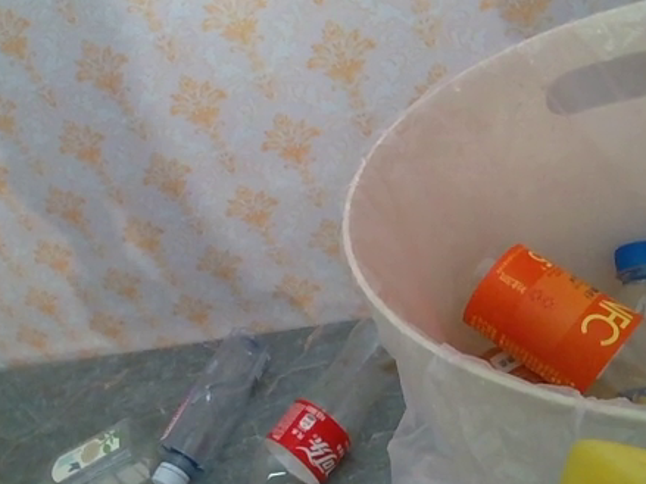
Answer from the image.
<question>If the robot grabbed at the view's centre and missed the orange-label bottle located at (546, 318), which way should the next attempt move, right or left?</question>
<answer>Right</answer>
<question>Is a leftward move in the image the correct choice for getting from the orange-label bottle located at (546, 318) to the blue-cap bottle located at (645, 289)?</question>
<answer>No</answer>
